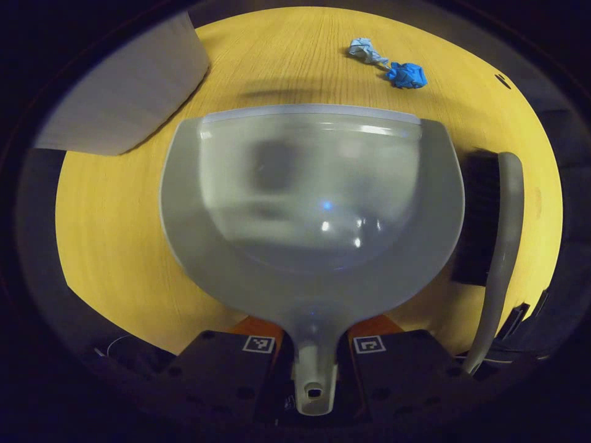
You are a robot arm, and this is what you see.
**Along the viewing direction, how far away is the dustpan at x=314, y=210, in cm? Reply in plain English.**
The dustpan at x=314, y=210 lies at roughly 14.3 centimeters from the camera.

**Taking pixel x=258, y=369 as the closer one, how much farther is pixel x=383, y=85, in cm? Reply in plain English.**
Depth-wise, pixel x=383, y=85 exceeds pixel x=258, y=369 by 8.3 centimeters.

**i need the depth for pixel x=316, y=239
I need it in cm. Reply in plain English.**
The camera is separated from pixel x=316, y=239 by 14.3 centimeters.

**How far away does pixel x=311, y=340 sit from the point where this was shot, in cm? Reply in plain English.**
The range from the camera to pixel x=311, y=340 is 9.1 centimeters.

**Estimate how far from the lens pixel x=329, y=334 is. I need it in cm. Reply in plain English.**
Seen from the camera, pixel x=329, y=334 lies at a depth of 9.2 centimeters.

